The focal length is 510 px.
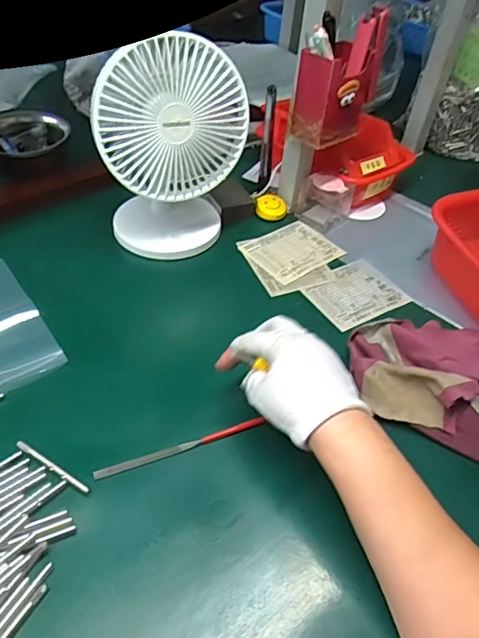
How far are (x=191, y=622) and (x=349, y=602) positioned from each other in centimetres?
11.1

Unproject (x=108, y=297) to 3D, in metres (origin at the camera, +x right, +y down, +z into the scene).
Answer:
(-0.145, -0.024, 0.562)

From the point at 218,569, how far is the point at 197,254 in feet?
1.22

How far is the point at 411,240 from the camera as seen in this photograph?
702 mm

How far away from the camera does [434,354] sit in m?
0.50

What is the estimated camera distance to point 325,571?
1.224ft

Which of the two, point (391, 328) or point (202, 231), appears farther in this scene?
point (202, 231)

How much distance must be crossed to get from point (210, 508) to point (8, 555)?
14.9cm

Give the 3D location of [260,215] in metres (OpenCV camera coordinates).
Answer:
(0.028, -0.144, 0.707)

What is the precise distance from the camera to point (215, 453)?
436 mm

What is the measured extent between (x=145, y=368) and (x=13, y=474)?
5.88 inches

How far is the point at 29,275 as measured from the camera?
1.942 feet

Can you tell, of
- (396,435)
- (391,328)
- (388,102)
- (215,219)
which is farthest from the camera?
(388,102)

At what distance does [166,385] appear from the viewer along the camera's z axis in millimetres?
489

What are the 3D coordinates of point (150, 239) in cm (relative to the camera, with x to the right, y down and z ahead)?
(-11.0, -9.9, 63.1)

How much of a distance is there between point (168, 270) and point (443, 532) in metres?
0.40

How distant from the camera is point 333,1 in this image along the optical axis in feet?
1.78

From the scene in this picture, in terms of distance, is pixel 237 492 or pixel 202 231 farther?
pixel 202 231

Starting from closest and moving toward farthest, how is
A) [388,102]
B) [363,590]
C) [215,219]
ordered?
[363,590]
[215,219]
[388,102]

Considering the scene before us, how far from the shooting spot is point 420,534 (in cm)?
33.8

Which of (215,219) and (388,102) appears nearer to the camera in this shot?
(215,219)

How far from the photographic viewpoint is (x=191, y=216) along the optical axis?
65.9 centimetres

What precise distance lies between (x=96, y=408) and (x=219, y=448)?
4.70 inches
